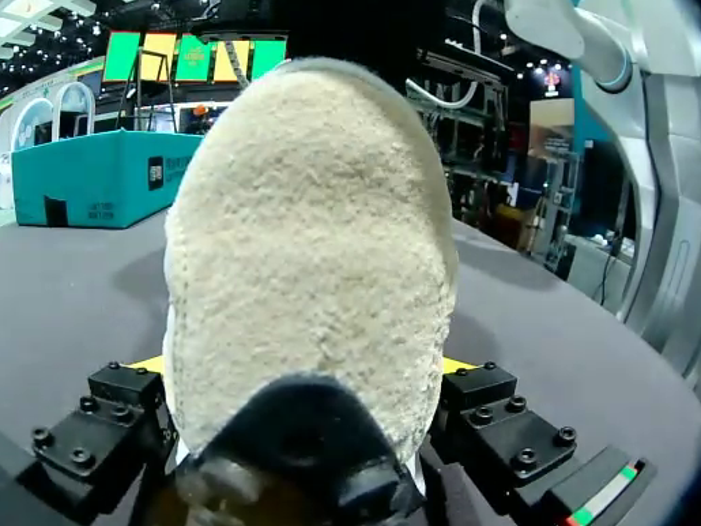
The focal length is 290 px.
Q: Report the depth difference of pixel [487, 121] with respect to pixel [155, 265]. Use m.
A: 1.97 m
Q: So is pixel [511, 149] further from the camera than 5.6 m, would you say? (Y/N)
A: N
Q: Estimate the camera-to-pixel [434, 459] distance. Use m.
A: 0.09 m
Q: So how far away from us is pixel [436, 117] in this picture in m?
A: 2.17 m
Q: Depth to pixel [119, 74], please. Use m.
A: 3.72 m
